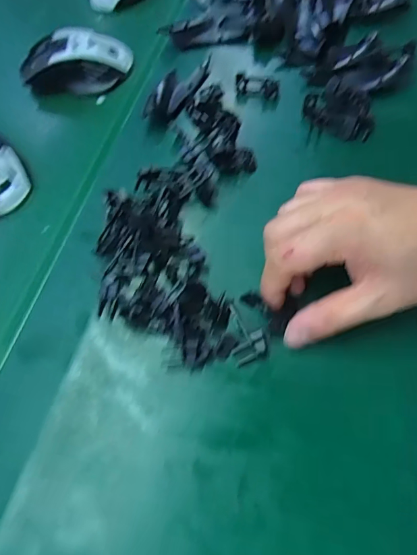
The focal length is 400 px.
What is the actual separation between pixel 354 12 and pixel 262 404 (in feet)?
1.33

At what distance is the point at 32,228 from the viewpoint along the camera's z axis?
359 mm

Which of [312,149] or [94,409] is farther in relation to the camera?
[312,149]

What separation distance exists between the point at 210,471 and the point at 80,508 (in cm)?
8.5

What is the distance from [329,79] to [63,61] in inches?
10.16

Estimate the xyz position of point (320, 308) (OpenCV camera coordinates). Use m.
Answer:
(0.076, 0.021, 0.273)

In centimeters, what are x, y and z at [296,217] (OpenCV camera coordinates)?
(6.0, -4.1, 27.8)

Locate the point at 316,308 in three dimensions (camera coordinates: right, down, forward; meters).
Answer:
(0.073, 0.021, 0.274)

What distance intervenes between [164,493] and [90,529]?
0.165ft

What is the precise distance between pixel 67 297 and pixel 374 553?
0.861ft

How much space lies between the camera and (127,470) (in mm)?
262

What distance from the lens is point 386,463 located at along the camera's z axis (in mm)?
255

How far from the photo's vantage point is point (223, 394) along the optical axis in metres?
0.28

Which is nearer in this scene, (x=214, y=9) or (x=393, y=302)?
(x=393, y=302)

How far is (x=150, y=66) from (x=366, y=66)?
217 millimetres

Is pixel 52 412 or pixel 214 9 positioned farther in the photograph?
pixel 214 9

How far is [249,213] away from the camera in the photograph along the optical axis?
351 millimetres

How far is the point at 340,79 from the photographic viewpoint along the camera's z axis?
0.38 meters

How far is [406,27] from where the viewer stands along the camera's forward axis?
455mm

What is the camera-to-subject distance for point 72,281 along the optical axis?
0.32 m

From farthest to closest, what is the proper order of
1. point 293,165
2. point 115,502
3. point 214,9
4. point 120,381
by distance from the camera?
point 214,9, point 293,165, point 120,381, point 115,502

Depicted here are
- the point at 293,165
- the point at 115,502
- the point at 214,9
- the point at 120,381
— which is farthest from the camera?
the point at 214,9

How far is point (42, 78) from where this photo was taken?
0.41 meters
